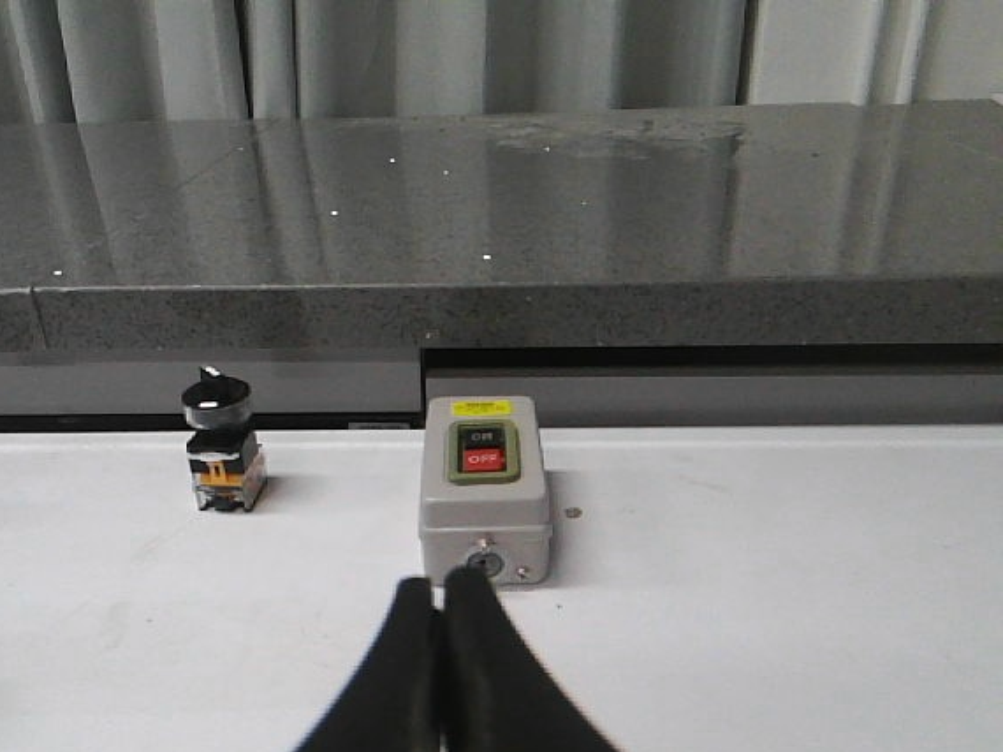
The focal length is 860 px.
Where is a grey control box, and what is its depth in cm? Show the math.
Location: (484, 493)
Opposite edges: (421, 490), (548, 490)
Apparent span = 548 - 421 = 127 px
Physical span ≈ 5.6 cm
Distance = focal length * physical span / apparent span = 860 * 5.6 / 127 = 37.9 cm
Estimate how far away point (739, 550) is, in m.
0.416
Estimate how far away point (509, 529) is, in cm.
38.0
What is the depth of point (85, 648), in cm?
37.4
